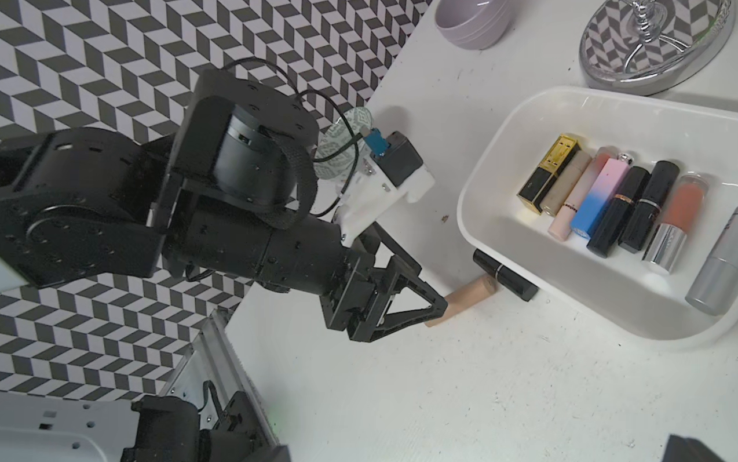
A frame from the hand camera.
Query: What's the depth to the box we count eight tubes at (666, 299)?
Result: approximately 25.6 centimeters
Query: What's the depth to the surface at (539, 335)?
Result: approximately 31.7 centimeters
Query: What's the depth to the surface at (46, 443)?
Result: approximately 39.0 centimeters
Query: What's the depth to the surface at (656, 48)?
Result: approximately 33.2 centimeters
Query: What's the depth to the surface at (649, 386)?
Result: approximately 24.5 centimeters
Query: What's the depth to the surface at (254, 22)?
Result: approximately 65.3 centimeters
